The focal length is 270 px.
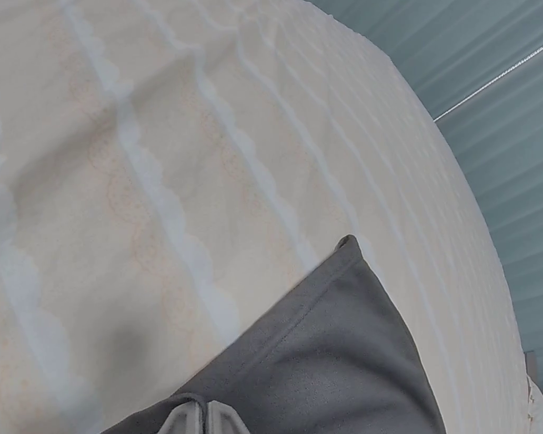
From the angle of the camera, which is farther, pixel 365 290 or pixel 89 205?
pixel 365 290

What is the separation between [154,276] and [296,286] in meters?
0.084

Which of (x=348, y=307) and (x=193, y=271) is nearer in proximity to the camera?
(x=193, y=271)

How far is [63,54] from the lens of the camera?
0.430 feet

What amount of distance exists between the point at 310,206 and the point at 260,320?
0.332 feet

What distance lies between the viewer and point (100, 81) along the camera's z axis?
0.138 meters

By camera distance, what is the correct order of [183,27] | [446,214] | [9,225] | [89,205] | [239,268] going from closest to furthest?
1. [9,225]
2. [89,205]
3. [239,268]
4. [183,27]
5. [446,214]

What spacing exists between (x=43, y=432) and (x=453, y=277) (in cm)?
49.4

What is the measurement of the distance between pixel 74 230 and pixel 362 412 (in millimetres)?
194

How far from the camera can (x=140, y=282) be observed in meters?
0.106

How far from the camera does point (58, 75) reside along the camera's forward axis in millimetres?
122

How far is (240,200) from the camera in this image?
16.6cm

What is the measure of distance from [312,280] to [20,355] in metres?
0.155

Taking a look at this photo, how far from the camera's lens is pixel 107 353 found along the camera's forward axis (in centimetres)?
8.4

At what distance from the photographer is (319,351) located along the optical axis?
5.70 inches

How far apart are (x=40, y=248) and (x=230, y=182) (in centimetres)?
11.1

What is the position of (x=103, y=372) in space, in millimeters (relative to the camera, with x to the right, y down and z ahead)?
(-63, 59, 80)

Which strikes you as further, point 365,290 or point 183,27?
point 183,27

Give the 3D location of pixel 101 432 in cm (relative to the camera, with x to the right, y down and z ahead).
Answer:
(-6.0, 8.0, 6.8)

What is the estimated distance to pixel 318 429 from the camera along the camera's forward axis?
12.4 centimetres

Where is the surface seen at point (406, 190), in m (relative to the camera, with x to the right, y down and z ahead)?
(0.186, -0.040, 0.375)

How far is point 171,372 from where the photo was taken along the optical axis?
0.319 feet

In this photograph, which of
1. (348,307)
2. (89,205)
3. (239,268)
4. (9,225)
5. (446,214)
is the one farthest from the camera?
(446,214)
